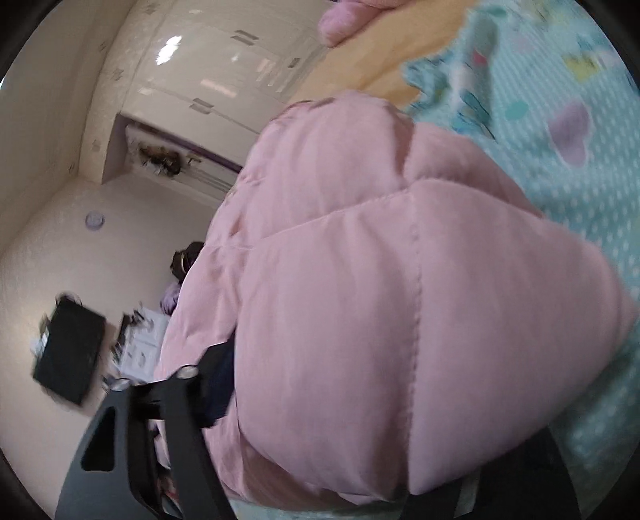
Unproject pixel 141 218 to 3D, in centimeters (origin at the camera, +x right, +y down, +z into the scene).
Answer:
(-207.6, -51.5, 228.5)

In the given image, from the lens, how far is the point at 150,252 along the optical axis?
84.22 inches

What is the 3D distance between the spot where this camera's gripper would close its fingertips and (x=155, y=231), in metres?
2.903

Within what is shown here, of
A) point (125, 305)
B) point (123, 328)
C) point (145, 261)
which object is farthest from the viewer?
point (145, 261)

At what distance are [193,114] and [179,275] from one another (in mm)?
1604

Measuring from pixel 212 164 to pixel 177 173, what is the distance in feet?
1.720

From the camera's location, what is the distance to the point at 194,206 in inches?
118.51

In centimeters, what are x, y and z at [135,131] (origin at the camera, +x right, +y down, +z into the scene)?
(-214.4, -152.6, 195.7)

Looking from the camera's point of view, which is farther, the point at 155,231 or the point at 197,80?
the point at 155,231

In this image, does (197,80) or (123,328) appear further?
(197,80)

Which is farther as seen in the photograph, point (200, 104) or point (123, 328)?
point (200, 104)

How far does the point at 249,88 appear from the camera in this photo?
5.932 feet

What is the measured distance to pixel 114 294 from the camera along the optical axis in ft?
5.254

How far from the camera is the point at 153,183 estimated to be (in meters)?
2.727

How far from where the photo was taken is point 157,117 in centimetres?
178.4

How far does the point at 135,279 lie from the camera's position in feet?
6.038

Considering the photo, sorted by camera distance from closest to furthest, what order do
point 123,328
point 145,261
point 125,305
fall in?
point 123,328 < point 125,305 < point 145,261

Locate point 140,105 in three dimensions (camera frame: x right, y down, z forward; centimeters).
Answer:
(-183.2, -161.8, 161.7)

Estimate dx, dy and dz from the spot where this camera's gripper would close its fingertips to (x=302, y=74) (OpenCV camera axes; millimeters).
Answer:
(-154, -1780, 1653)

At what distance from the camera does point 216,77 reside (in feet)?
5.446

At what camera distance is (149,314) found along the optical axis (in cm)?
145.6

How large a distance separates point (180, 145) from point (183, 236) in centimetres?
107.1

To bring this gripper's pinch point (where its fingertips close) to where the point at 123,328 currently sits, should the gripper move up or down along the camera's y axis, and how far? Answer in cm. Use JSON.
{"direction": "down", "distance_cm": 45.2}

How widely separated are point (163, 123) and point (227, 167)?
0.935 metres

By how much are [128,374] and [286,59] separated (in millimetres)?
2784

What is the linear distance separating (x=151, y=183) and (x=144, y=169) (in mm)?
236
